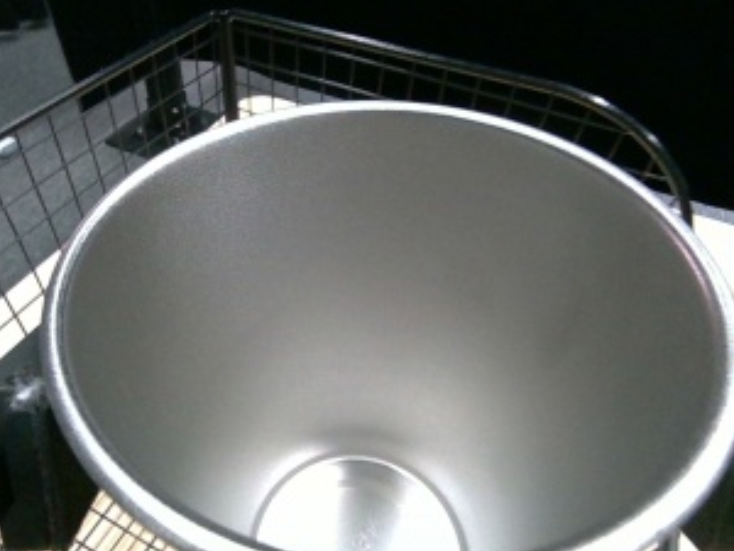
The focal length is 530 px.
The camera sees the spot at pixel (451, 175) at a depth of 86 millimeters.
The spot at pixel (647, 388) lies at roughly 68 millimeters from the camera.
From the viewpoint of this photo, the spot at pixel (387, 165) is 87 millimeters away.
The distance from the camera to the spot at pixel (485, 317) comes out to 96 millimeters.
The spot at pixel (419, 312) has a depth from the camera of 102 millimeters.
